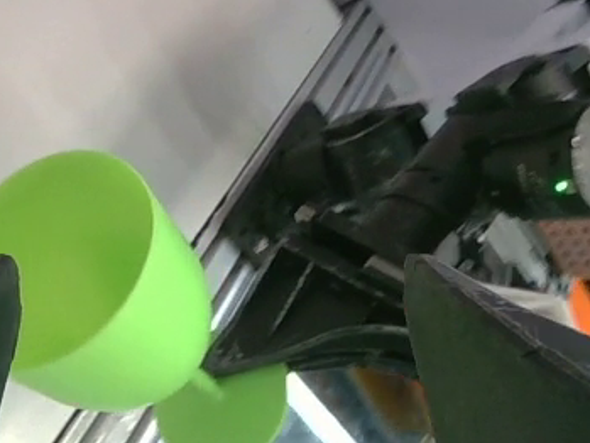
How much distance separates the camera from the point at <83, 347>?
195 mm
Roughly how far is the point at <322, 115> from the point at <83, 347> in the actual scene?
521 mm
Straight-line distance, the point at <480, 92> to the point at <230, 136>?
255 mm
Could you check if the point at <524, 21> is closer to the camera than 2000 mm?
Yes
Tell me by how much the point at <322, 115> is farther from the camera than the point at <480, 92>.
288 mm
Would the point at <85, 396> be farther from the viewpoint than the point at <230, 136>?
No
